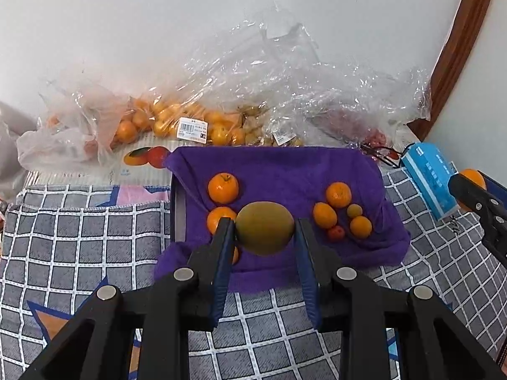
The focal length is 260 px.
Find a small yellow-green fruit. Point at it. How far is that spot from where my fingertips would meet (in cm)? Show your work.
Where the fingertips would meet: pixel (263, 227), depth ≈ 13.1 cm
Small yellow-green fruit: pixel (264, 225), depth ≈ 11.2 cm
Forward = object depth - fingertip depth = 11.2 - 13.1 = -1.9 cm
Right of the fingertips ≈ 0.0 cm
Down from the fingertips ≈ -0.6 cm
Straight-line distance = √(forward² + right² + down²) = √((-1.9)² + 0.0² + (-0.6)²) = 2.0 cm
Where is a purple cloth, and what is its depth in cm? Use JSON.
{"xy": [292, 178], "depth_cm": 41.8}
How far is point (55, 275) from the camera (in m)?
0.225
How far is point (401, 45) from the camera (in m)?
0.514
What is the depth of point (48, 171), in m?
0.328
